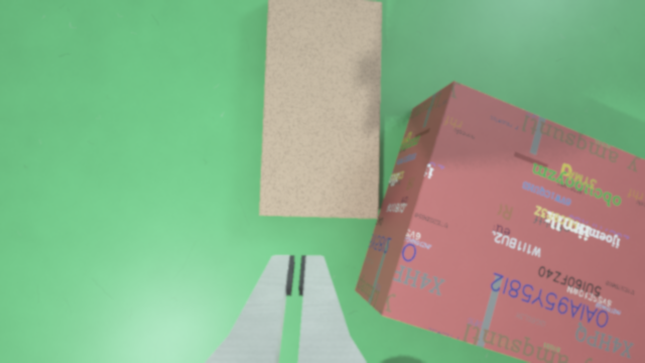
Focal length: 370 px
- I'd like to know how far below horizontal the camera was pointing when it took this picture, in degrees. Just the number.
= 80
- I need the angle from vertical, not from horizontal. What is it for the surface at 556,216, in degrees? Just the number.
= 90
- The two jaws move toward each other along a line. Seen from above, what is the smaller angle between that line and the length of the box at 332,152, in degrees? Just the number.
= 89
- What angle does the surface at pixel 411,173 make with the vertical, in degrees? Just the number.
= 0
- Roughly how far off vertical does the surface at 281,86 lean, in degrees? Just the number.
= 90
